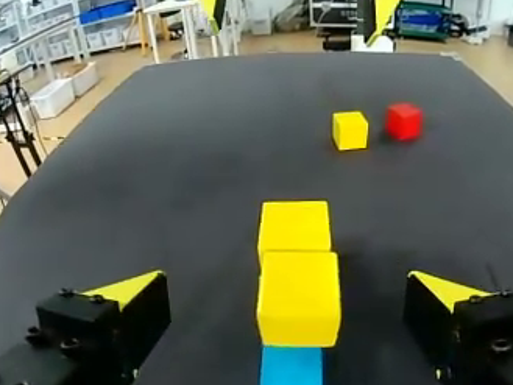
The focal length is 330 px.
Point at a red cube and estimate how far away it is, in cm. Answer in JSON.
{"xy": [404, 119], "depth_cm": 34.9}
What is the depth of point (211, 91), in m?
0.496
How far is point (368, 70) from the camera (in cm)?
54.2
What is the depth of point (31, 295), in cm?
18.9
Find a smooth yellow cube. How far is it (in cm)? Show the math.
Pixel: (293, 226)
Endpoints: (259, 229), (329, 223)
Apparent size = √((329 − 259)² + (229 − 223)²) = 70 px
True size ≈ 3.1 cm
Depth = focal length × true size ÷ apparent size = 330 × 3.1 ÷ 70 = 14.6 cm
